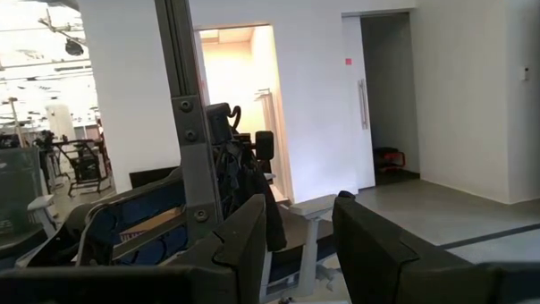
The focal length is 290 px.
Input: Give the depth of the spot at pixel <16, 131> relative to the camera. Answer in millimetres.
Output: approx. 3280 millimetres
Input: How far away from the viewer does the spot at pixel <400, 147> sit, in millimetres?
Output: approx. 3691 millimetres
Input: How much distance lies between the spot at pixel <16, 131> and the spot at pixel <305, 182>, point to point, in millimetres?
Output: approx. 3298 millimetres
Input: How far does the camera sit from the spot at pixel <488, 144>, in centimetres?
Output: approx. 269.2 centimetres
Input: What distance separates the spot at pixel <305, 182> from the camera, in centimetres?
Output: approx. 309.0 centimetres
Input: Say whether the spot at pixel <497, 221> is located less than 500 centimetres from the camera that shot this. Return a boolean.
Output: true
